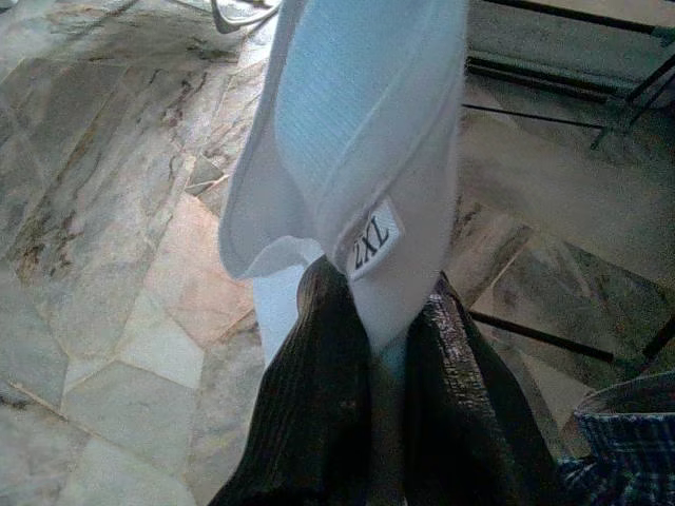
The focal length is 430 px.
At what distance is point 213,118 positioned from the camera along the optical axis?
41.25 inches

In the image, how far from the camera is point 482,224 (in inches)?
34.98

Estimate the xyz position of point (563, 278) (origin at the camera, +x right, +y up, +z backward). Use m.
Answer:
(0.450, -0.064, -0.828)

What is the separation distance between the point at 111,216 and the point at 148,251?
0.413 feet

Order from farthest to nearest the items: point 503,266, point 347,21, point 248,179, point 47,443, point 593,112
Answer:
point 593,112
point 503,266
point 47,443
point 248,179
point 347,21

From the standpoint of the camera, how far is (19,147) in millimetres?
973

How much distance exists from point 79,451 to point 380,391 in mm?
763

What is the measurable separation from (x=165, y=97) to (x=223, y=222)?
3.595 feet

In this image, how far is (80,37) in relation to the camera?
1211 millimetres

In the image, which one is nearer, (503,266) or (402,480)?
(402,480)

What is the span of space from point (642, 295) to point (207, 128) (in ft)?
3.320

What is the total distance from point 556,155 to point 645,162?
217 mm

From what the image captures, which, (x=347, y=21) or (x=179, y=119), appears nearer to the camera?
(x=347, y=21)

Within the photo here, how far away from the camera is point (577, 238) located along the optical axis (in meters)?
0.875

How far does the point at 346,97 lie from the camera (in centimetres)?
6.6

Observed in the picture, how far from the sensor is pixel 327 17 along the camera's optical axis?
66mm

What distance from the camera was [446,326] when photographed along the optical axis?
0.063m

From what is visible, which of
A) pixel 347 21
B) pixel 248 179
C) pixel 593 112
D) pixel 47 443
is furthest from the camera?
pixel 593 112

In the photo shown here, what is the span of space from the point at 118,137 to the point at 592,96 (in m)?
1.186

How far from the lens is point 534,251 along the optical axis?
856 millimetres

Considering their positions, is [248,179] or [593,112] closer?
[248,179]

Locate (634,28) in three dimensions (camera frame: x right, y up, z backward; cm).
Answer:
(62.3, 45.2, -87.7)

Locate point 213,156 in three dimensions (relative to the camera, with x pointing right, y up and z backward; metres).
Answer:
(-0.281, 0.207, -0.979)
